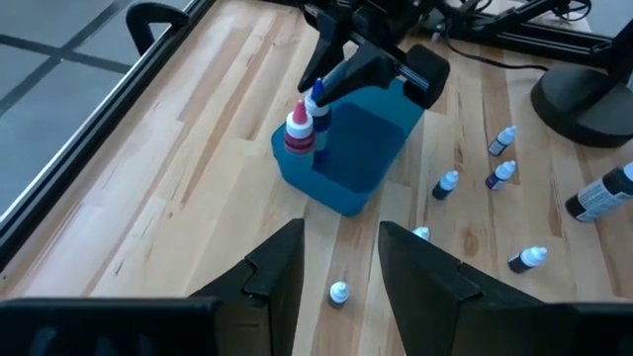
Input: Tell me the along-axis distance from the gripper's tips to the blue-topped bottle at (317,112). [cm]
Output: 24.5 cm more.
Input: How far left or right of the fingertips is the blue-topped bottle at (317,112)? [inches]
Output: It comes to 0.5 in to the left.
